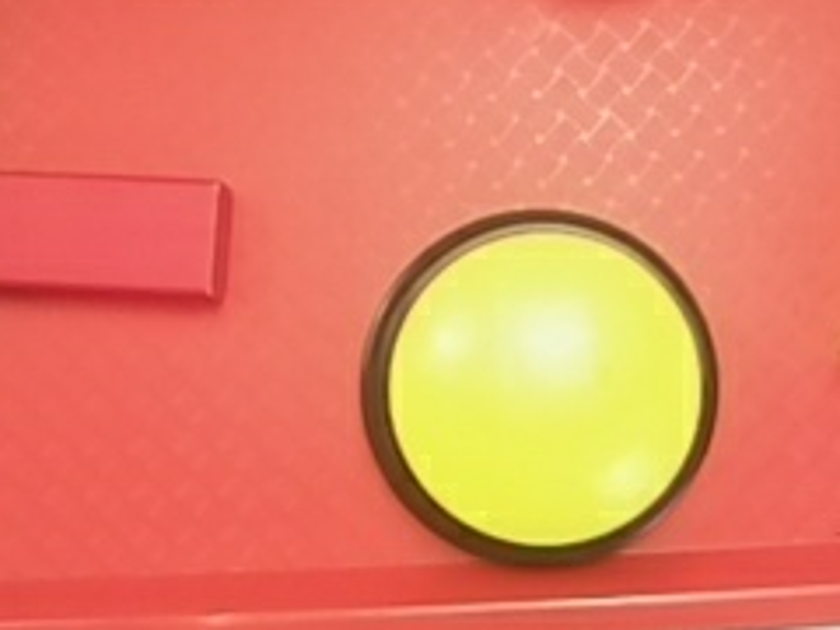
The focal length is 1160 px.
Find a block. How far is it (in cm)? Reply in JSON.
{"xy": [47, 236], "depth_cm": 28.2}
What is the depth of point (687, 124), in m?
0.291
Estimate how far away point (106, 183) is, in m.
0.281
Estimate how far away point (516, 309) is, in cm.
25.6
